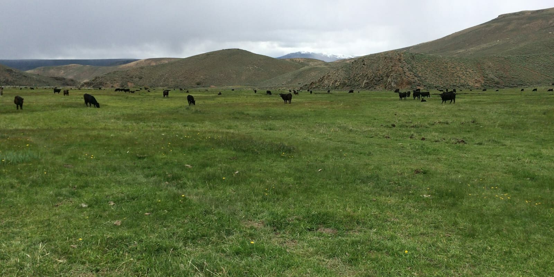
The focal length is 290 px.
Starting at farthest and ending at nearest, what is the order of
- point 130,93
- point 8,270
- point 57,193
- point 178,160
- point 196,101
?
point 130,93 > point 196,101 > point 178,160 > point 57,193 > point 8,270

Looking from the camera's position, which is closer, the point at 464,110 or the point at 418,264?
the point at 418,264

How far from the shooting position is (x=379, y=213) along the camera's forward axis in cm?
841

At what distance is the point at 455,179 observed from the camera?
38.3ft

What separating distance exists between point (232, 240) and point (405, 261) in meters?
3.71

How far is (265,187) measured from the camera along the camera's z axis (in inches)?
403

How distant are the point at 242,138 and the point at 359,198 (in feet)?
35.4

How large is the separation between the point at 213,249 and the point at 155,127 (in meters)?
19.0

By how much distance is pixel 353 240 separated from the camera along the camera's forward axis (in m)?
6.79

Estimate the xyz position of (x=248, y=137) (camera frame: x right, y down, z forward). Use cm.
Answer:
(-190, -3, 1928)

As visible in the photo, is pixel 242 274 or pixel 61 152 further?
pixel 61 152

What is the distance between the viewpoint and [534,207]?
28.3 feet

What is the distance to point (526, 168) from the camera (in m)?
13.2

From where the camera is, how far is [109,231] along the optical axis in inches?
267

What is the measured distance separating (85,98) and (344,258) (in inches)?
1574

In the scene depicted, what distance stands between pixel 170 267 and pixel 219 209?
2682mm

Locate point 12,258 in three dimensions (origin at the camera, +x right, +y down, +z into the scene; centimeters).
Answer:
(-496, 226, 551)

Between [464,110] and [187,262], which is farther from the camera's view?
[464,110]

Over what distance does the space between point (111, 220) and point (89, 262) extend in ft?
6.08

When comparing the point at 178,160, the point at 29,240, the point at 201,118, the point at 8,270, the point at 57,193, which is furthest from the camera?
the point at 201,118

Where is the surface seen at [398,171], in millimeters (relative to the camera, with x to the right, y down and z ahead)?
(5269, 1436, 12742)

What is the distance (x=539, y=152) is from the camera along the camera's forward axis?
15961 millimetres

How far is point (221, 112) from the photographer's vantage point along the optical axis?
109 feet
